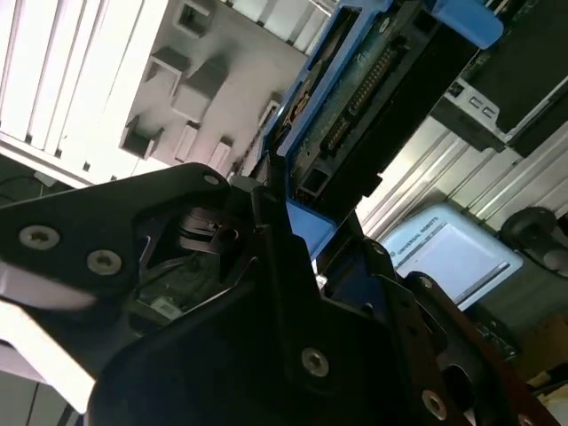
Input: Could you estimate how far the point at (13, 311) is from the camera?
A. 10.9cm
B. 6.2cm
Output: B
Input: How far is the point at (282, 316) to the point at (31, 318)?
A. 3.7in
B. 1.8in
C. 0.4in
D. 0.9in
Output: B
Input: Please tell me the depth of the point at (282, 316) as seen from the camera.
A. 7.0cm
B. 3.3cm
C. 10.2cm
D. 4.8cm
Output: A
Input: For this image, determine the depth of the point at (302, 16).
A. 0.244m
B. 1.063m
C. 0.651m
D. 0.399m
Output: D
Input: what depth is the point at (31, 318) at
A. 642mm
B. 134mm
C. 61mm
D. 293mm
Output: C
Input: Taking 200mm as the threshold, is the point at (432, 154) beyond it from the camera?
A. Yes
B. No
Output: A
